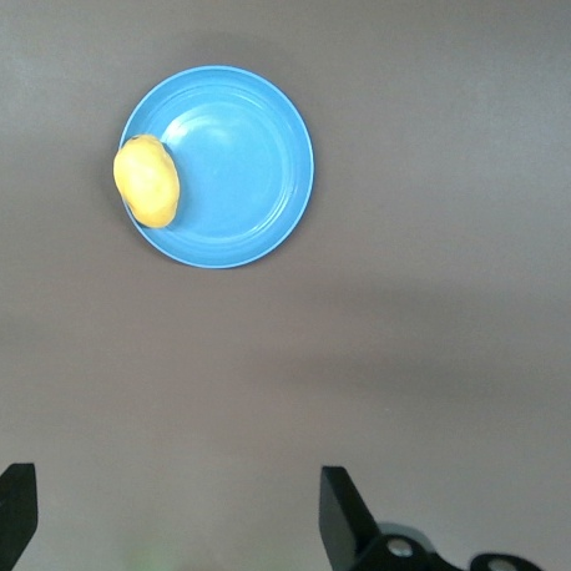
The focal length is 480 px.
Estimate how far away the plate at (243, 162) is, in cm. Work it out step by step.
True size ≈ 20.3 cm
Edges: (207, 67), (228, 266)
Size in pixels = √((228 − 207)² + (266 − 67)²) = 200 px
Distance from the camera = focal length × true size / size in pixels = 480 × 20.3 / 200 = 48.7 cm
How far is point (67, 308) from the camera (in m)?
0.559
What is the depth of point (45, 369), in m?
0.581
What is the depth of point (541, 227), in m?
0.522
